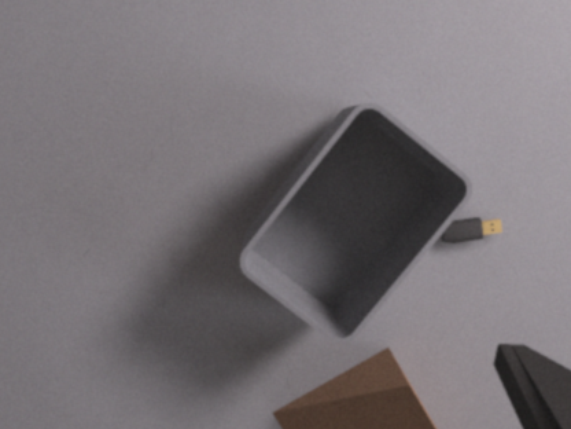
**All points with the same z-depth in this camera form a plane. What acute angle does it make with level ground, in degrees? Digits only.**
7

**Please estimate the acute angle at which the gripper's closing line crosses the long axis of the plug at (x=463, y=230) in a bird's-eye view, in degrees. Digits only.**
9

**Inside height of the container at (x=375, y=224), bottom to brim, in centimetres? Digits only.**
7.0

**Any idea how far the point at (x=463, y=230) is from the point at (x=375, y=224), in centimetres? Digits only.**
5.4

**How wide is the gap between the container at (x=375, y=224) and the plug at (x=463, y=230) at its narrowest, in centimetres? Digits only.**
1.6

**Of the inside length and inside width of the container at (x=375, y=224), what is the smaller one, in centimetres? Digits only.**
7.2

